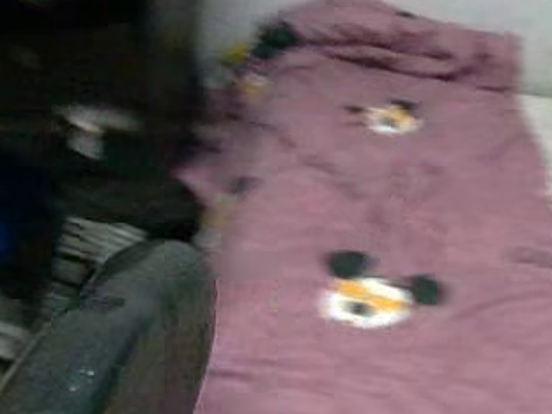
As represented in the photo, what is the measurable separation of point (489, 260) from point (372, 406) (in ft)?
0.93

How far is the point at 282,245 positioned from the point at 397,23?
63.8 cm

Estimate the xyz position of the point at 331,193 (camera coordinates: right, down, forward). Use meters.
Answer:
(0.072, -0.017, 0.919)

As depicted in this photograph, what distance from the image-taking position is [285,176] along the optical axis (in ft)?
3.12

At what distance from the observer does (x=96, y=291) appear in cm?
8.4

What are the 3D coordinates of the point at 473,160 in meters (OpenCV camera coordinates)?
(0.286, -0.069, 1.023)

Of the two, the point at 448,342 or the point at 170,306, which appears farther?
the point at 448,342

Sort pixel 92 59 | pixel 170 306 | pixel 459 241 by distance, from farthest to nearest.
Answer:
pixel 92 59 > pixel 459 241 > pixel 170 306

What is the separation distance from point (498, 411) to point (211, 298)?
0.56 metres

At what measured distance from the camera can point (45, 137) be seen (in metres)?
1.12

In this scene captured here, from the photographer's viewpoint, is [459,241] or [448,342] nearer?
[448,342]

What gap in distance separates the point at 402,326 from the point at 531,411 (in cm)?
15.6

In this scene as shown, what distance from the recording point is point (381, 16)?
130.6 cm

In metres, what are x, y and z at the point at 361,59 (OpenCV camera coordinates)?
(0.157, -0.266, 1.308)

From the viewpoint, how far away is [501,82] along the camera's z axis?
1.27 meters

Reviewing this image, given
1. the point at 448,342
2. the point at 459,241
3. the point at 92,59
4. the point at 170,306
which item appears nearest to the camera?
the point at 170,306

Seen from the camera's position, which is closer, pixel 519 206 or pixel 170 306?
pixel 170 306

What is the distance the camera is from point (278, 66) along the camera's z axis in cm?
130.0

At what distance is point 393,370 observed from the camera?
64.4 centimetres

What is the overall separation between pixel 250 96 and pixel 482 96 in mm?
406

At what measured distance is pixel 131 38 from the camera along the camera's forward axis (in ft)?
3.43

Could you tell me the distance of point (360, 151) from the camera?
1.03m

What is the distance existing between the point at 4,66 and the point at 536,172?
75.2 cm
